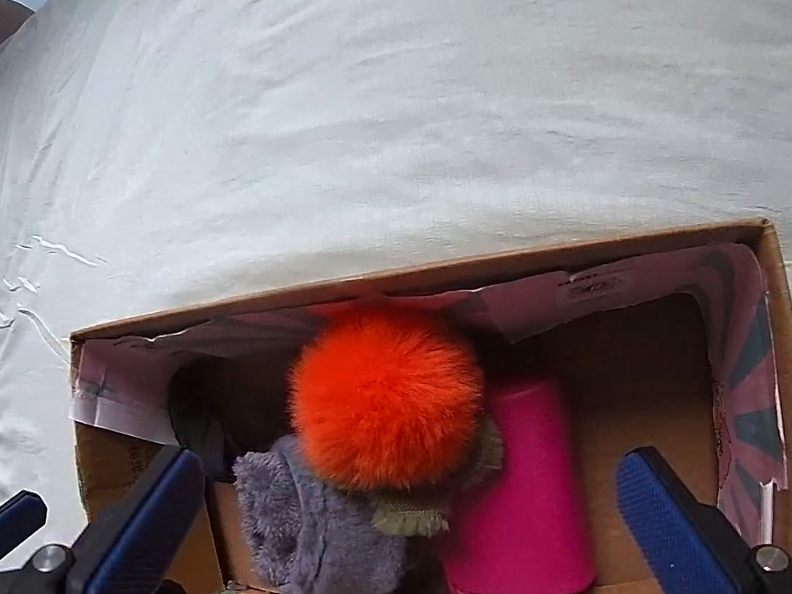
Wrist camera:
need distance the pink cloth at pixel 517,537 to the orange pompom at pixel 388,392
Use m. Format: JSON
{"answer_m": 0.086}
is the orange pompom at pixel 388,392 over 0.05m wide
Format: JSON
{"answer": true}
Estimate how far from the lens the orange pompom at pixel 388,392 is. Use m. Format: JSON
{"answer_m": 0.164}
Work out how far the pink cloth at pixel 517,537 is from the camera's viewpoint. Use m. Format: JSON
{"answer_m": 0.184}
